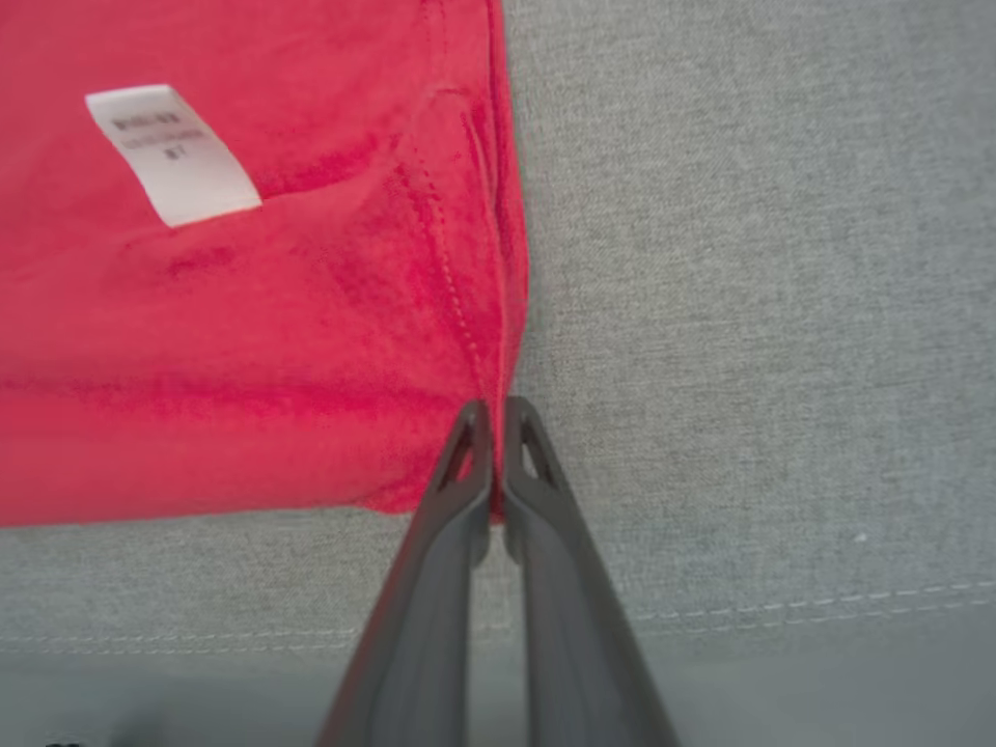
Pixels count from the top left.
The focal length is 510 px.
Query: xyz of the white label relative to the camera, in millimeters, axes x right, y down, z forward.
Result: (-69, -47, 126)
